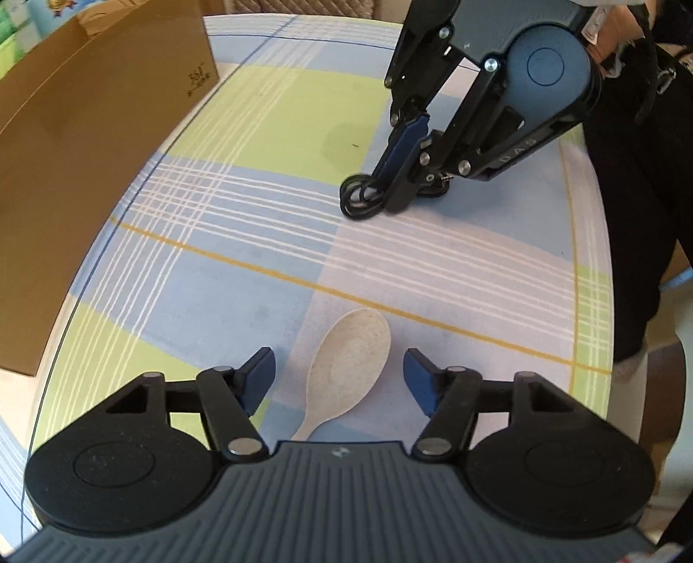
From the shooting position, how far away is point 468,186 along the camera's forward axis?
21.8 centimetres

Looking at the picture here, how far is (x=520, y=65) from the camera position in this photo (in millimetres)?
97

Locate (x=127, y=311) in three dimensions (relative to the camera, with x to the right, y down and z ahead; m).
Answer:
(-0.144, 0.023, 0.179)

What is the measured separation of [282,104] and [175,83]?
10.1 cm

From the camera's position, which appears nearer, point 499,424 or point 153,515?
point 153,515

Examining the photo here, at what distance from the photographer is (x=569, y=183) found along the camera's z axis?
22.5 cm

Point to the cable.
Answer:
[361,199]

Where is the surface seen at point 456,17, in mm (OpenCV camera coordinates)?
(54, -125, 111)

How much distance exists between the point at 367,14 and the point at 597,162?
717 millimetres

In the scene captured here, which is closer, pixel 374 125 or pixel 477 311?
pixel 477 311

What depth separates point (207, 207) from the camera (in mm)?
210

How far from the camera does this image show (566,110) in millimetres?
89

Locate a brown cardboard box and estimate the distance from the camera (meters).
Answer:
(87,173), 0.168 meters

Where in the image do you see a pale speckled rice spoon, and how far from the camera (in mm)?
(346, 368), 152 mm

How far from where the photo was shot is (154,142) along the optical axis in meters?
0.228

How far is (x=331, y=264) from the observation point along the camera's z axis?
0.192 metres

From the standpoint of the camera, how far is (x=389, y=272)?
7.50 inches

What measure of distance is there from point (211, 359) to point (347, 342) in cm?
8.0

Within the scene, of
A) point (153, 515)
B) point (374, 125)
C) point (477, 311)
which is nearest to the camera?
point (153, 515)

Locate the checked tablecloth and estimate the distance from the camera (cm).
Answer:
(243, 143), 23.6 cm

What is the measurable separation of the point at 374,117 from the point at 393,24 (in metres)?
0.229
